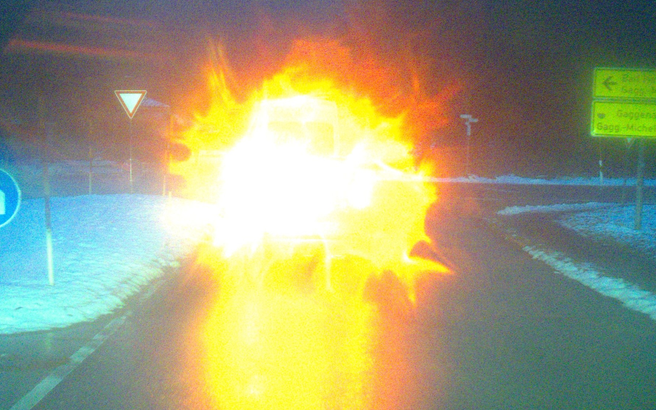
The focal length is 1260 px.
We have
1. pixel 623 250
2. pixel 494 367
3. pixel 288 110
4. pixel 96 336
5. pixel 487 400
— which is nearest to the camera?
pixel 487 400

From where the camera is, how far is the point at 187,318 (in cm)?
1183

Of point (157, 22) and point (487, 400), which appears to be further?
point (157, 22)

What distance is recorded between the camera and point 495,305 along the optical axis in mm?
13524

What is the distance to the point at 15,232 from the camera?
11818mm

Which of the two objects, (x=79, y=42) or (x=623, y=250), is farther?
(x=79, y=42)

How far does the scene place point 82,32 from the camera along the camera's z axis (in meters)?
32.6

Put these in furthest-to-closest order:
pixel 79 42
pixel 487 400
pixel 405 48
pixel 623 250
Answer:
pixel 405 48, pixel 79 42, pixel 623 250, pixel 487 400

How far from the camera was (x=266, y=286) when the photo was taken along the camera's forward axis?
15736 mm

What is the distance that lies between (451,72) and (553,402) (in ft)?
199

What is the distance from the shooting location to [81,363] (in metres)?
9.26

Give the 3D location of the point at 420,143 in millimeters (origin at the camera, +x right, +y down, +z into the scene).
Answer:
(5102, -3357, 69505)

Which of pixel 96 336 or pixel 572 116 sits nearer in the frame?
pixel 96 336

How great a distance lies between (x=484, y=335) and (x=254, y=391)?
3437 millimetres

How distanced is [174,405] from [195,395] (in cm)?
40

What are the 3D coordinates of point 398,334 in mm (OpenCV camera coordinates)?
(614, 1126, 11039)

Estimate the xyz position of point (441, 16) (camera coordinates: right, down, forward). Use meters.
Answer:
(6.04, -9.96, 67.15)

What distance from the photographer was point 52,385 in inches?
327

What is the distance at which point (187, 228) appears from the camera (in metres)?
21.7

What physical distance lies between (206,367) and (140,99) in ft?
80.2

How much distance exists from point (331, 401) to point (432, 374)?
4.21ft

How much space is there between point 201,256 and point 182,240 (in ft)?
3.78

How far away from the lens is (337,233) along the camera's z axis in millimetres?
15705
